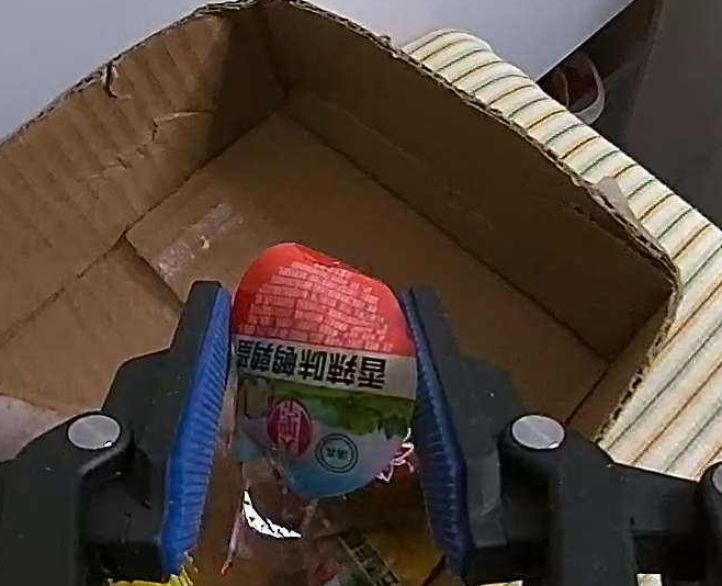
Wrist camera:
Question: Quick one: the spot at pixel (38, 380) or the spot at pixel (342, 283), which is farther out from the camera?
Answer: I think the spot at pixel (38, 380).

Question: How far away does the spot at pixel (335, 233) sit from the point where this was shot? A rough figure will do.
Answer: It's about 23 cm away.

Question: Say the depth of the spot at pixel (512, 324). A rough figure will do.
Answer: 21 cm, roughly.

